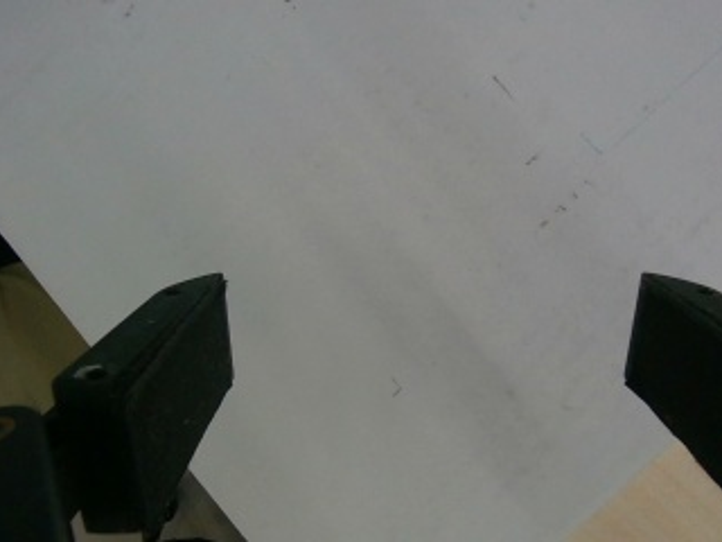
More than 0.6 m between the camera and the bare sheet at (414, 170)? No.
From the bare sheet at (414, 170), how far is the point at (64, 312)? 0.187 m.
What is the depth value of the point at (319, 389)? 0.235 m.
